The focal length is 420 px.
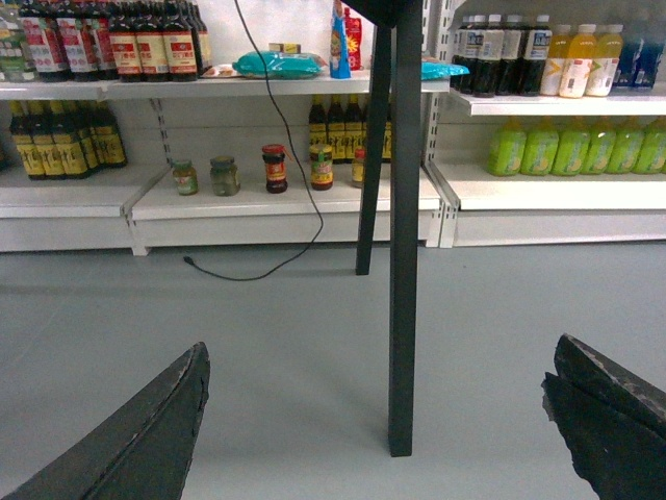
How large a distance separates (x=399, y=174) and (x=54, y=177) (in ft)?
4.283

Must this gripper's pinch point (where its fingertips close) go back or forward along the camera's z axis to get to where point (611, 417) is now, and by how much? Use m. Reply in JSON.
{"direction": "back", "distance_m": 0.022}

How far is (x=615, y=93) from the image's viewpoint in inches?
50.85

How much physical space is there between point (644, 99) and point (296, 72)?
101.0 centimetres

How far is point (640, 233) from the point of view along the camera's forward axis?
1.319 meters

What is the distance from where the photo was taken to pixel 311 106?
1.444 metres

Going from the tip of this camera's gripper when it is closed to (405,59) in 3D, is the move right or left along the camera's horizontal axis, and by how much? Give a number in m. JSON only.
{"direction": "right", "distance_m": 0.074}

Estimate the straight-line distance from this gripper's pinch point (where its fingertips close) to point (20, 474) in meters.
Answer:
0.851

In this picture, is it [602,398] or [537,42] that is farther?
[537,42]

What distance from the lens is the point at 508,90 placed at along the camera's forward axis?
125.3cm

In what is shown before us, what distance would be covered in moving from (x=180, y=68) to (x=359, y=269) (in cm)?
72.4

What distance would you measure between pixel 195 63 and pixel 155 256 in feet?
1.898

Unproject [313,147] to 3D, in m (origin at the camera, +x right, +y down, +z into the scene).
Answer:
(-0.080, -0.328, 1.253)

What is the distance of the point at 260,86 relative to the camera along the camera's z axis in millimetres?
1091

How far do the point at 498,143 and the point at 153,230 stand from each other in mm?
1124

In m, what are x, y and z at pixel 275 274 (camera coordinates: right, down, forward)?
(-0.187, 0.053, 1.197)

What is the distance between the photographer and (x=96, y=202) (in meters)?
1.219

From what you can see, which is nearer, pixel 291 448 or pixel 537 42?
pixel 291 448

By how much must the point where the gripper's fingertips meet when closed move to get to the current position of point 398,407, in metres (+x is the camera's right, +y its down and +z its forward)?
(0.087, 0.229, 0.585)

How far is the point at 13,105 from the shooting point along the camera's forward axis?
129.9cm

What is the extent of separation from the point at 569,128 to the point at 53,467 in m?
1.560

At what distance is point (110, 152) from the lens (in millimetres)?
1454

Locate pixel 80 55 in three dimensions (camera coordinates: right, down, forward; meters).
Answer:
(-0.713, -0.549, 1.131)

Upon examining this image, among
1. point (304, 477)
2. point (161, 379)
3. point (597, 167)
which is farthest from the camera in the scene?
point (597, 167)

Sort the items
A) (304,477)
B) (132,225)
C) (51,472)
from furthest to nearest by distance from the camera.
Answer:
1. (132,225)
2. (304,477)
3. (51,472)

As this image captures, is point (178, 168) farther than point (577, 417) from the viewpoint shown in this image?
Yes

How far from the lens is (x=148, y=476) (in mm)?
72
